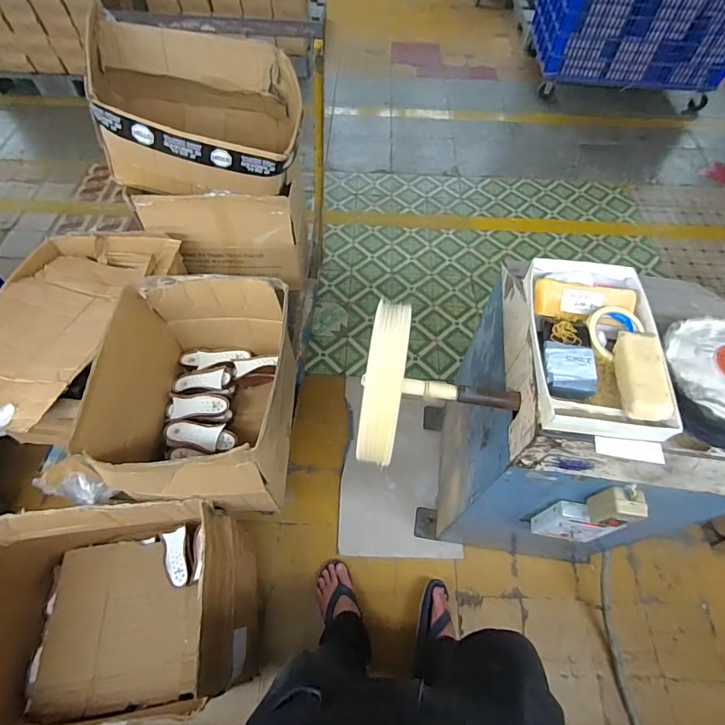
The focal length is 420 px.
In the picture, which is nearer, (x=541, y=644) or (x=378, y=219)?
(x=541, y=644)

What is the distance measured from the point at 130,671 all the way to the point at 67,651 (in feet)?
0.648

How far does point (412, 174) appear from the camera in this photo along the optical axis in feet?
8.629

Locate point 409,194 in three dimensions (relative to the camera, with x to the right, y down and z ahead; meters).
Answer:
(0.284, -1.005, 2.529)

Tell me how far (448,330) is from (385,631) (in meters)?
1.240

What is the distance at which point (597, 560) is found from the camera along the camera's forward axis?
4.811 ft

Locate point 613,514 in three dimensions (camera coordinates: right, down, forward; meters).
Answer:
(0.475, 0.288, 0.797)

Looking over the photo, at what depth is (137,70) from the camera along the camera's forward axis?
1280mm

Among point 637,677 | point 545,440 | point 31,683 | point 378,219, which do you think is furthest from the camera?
point 378,219

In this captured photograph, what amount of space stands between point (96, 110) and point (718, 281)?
9.288 feet

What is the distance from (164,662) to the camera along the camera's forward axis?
1.196 m

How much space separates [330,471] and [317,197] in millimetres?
1119

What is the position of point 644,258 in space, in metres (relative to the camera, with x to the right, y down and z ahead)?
(1.565, -0.577, 2.340)

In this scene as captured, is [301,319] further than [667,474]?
Yes

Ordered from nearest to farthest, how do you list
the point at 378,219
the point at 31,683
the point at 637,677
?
the point at 31,683, the point at 637,677, the point at 378,219

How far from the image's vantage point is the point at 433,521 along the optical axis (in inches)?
60.25

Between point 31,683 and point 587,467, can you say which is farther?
point 31,683

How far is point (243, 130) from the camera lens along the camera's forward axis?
1520mm

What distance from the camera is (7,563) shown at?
1.168 m

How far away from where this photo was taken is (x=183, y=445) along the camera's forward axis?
1218 mm

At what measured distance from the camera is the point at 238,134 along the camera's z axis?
1.526 m

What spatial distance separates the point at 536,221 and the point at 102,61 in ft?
7.101

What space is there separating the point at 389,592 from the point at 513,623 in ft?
1.387
